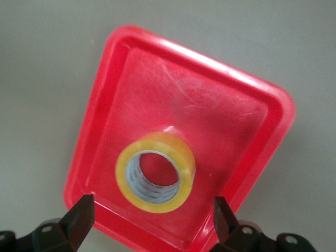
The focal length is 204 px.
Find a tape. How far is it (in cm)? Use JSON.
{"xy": [181, 153], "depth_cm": 26.9}
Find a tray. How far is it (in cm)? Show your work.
Pixel: (210, 105)
Endpoints: (84, 116), (251, 187)
Size in the image = sqrt((251 - 84)^2 + (187 - 116)^2) = 181 px
Actual size: about 26.5 cm
Depth = focal length * actual size / size in the image = 204 * 26.5 / 181 = 29.9 cm
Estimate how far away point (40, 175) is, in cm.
40.0
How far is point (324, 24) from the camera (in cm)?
24.1
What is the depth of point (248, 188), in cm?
28.2
